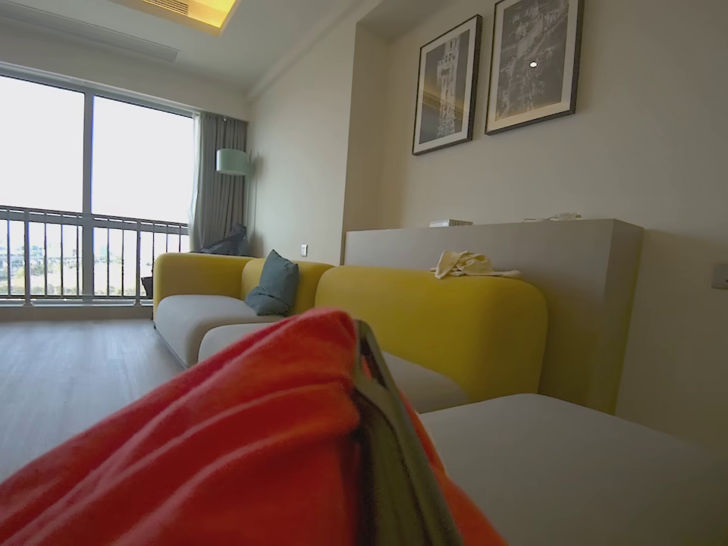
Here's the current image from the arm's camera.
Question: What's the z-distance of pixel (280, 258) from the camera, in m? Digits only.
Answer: 2.046

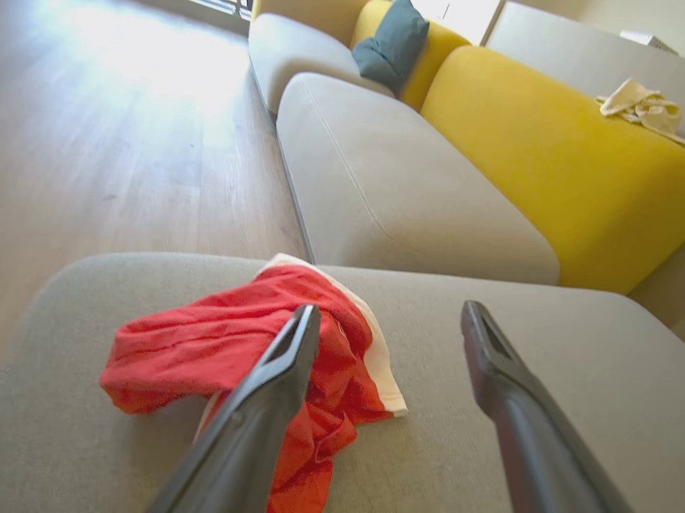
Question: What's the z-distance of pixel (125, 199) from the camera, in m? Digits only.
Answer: 1.038

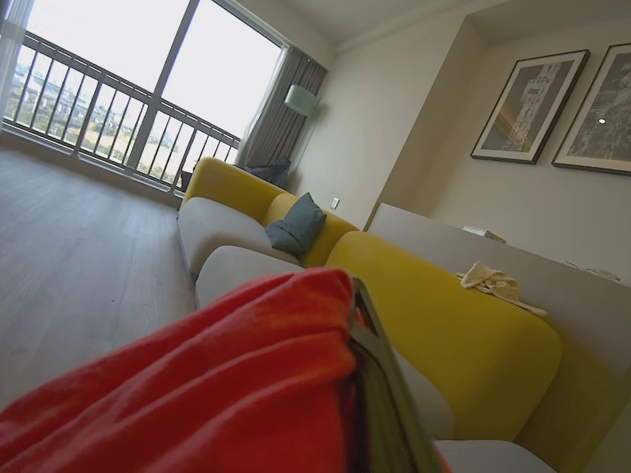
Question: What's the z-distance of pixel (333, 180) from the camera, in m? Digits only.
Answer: 2.529

